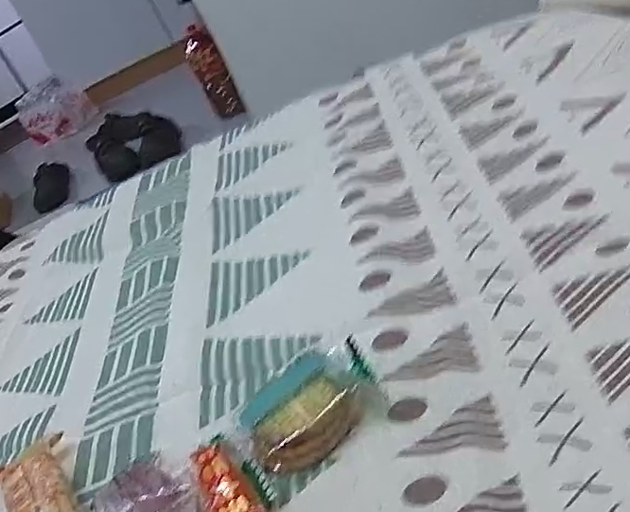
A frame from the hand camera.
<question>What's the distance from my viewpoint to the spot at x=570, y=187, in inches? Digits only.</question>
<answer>14.5</answer>
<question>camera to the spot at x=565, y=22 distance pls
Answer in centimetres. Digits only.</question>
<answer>53.3</answer>
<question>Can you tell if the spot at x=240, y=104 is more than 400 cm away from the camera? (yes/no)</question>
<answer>no</answer>
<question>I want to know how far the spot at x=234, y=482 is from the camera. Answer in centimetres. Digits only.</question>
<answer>27.5</answer>
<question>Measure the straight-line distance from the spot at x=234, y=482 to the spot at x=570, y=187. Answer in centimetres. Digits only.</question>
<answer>23.7</answer>
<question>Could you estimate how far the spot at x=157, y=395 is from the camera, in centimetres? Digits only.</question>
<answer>37.7</answer>
